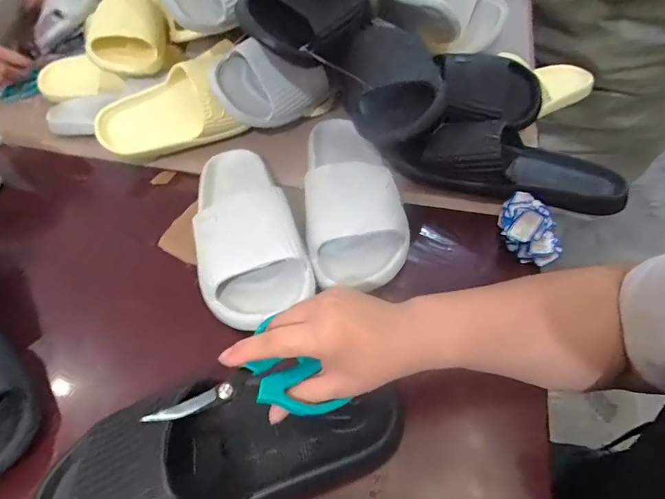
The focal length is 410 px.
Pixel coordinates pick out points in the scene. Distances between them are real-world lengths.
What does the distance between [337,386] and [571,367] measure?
0.18m

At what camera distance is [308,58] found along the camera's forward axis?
0.43 m

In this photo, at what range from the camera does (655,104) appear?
102.1 centimetres

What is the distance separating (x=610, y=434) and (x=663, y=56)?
0.83m

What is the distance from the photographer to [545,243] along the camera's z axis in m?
0.41

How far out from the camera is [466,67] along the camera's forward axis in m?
0.49

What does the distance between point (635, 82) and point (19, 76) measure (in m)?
1.28

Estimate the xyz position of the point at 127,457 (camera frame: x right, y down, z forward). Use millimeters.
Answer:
(-140, 142, 279)

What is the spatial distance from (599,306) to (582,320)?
1.9 cm

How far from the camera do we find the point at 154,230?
537 millimetres

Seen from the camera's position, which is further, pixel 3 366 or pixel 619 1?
pixel 619 1

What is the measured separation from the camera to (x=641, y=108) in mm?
1034

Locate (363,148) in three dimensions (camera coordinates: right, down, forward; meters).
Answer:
(0.041, -0.133, 0.537)

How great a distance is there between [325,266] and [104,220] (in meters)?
0.32

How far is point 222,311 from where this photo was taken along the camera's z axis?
386 mm

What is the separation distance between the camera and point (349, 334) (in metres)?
0.27

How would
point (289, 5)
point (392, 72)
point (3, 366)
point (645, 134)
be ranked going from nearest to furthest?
point (3, 366), point (289, 5), point (392, 72), point (645, 134)

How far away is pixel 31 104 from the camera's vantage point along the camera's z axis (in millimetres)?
719

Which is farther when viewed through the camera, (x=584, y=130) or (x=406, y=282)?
(x=584, y=130)

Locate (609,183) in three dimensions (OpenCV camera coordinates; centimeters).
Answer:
(30.1, -7.1, 44.2)

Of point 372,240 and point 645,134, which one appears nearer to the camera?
point 372,240

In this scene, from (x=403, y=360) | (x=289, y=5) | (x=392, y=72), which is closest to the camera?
(x=403, y=360)

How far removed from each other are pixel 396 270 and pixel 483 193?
0.15 m
